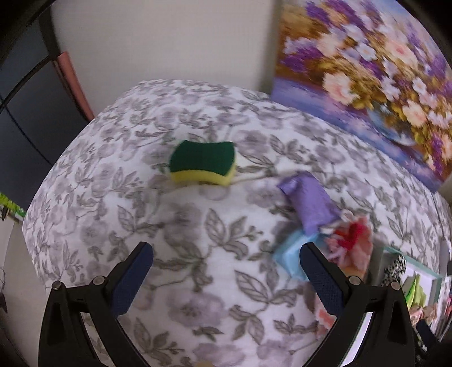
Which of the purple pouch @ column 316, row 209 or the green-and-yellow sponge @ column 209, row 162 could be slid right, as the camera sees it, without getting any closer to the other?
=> The purple pouch
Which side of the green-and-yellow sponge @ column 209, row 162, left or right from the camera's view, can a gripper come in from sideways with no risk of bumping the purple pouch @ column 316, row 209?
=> Left
